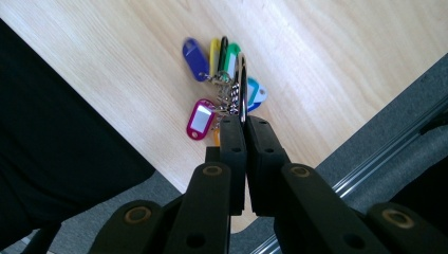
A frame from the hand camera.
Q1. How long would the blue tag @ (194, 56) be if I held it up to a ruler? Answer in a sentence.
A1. The physical length of the blue tag @ (194, 56) comes to roughly 4.0 centimeters.

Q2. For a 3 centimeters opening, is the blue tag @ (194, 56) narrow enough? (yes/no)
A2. yes

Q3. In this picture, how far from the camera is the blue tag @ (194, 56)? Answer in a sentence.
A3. The camera's distance to the blue tag @ (194, 56) comes out to 22.3 centimeters.

